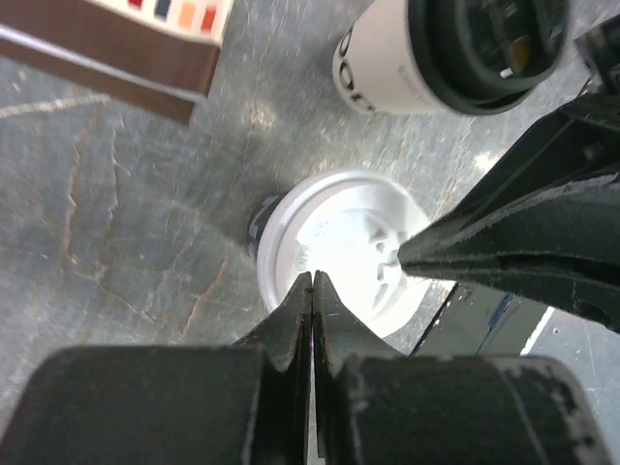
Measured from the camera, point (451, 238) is 13 cm away.
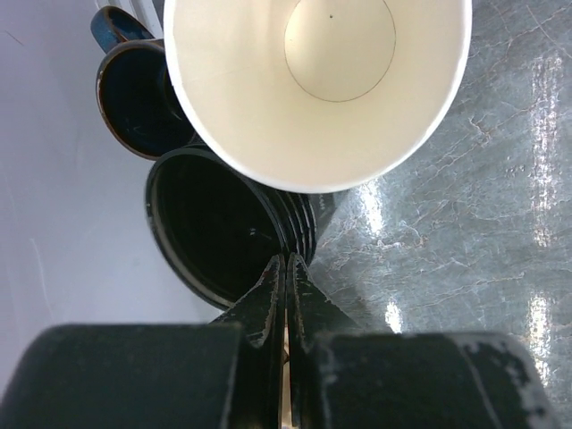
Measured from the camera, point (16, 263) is 21 cm away.
